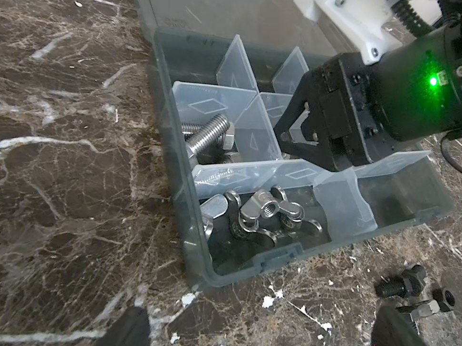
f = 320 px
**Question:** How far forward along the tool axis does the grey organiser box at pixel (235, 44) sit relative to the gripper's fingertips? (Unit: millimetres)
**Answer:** 241

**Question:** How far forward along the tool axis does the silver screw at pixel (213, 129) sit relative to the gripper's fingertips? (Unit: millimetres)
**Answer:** 177

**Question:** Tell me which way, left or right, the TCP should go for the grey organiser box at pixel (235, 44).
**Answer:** left

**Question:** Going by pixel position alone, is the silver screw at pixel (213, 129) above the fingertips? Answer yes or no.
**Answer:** Yes

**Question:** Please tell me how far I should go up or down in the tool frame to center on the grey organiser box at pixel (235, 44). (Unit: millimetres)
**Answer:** up: 30

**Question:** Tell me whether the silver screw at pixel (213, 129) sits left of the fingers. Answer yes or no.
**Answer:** Yes

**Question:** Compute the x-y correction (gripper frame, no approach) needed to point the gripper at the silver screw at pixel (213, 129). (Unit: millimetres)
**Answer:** left: 37, down: 21

